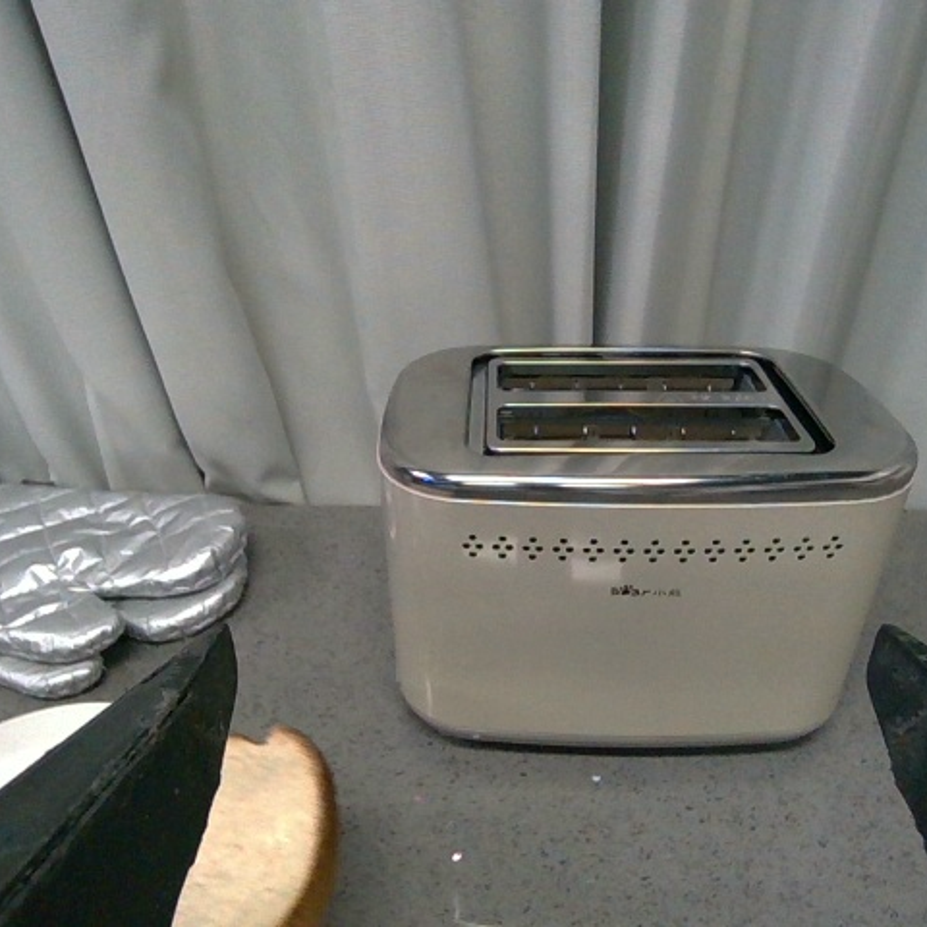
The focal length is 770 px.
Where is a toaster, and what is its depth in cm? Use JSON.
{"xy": [638, 580], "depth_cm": 34.7}
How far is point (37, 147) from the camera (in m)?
0.478
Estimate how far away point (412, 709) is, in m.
0.424
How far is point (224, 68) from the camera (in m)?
0.488
